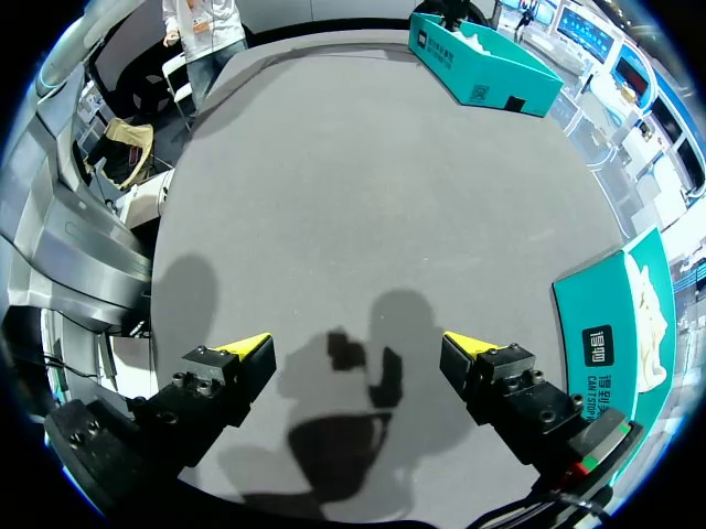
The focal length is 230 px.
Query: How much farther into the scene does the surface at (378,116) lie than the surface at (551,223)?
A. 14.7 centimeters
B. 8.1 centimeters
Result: B
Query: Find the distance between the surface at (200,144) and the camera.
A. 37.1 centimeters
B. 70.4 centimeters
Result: A
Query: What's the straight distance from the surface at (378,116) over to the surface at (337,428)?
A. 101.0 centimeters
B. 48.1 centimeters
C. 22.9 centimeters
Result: B
